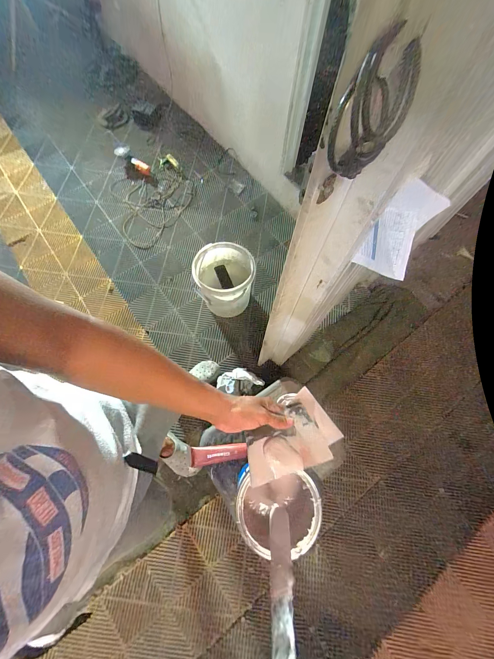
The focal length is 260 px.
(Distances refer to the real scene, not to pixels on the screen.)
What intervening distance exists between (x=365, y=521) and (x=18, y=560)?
1.37 m

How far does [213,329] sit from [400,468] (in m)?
1.16

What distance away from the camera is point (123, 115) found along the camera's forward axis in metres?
2.19

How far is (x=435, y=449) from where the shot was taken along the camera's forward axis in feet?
4.14

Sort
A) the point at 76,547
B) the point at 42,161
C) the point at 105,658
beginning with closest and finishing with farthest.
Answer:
the point at 76,547
the point at 105,658
the point at 42,161

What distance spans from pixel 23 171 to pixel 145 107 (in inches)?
40.39

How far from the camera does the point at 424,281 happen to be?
1571 mm

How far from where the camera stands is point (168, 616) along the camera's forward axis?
3.559 ft

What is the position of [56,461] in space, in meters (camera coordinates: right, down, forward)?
(-0.198, 0.137, 0.275)

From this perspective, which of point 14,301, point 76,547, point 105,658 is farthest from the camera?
point 105,658

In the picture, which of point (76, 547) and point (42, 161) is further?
point (42, 161)

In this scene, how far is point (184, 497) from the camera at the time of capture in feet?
4.07

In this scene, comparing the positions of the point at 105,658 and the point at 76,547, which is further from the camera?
the point at 105,658

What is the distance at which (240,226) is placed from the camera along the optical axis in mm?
1811

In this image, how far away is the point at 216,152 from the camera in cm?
185.1

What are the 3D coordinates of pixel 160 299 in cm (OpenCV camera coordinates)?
(-51.2, -17.7, 157.1)

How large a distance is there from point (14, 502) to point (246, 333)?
124.8 cm

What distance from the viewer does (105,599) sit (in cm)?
107.2

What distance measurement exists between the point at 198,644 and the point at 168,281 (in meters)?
1.66

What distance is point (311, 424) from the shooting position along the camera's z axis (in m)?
0.48

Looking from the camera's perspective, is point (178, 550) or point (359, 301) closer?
point (178, 550)

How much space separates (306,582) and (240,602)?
28.7 centimetres

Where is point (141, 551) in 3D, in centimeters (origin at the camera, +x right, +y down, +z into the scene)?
(-44.9, 94.9, 112.9)
